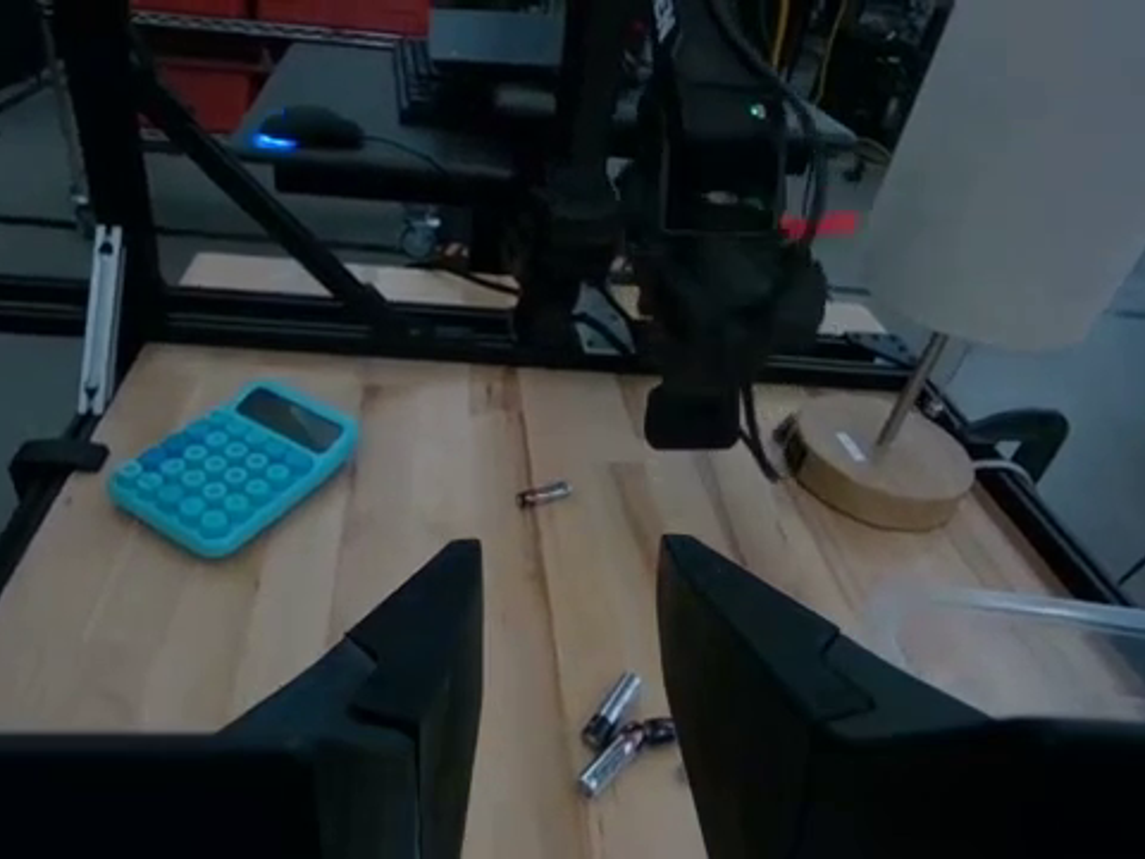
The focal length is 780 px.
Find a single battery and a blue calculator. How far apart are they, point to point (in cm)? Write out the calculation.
Single battery: pixel (540, 497), depth: about 57.5 cm
Blue calculator: pixel (237, 466), depth: about 53.8 cm
Offset across the image: about 21.4 cm
Depth offset = 57.5 - 53.8 = 3.7 cm
Straight-line distance = sqrt(offset across the image^2 + depth offset^2) = sqrt(21.4^2 + 3.7^2) = 21.7 cm
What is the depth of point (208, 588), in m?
0.479
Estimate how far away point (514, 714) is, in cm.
43.3
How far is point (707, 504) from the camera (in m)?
0.595
